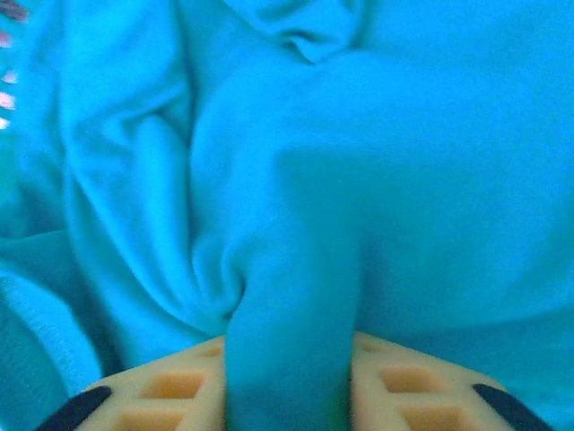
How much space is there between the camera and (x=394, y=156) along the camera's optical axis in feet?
0.332

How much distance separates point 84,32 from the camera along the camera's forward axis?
11.4 cm

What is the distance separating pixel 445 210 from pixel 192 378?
79 mm

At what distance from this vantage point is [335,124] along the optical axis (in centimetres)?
10.4

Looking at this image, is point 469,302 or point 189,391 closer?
point 189,391

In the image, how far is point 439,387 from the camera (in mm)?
65

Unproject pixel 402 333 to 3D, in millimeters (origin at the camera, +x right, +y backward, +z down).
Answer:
(34, -105, 35)

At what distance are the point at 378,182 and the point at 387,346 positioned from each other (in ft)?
0.149

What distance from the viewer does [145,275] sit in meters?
0.109

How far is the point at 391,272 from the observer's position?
0.103 metres

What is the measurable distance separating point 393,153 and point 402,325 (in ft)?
0.167

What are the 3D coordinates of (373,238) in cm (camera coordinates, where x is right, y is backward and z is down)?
(2.5, -10.3, 0.7)

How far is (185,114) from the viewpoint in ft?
0.385

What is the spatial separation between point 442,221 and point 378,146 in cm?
2.8

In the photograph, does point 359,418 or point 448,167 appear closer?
point 359,418

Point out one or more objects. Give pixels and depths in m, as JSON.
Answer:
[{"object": "crumpled teal t-shirt", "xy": [359, 162], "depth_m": 0.102}]

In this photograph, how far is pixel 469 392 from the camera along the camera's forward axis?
61 mm
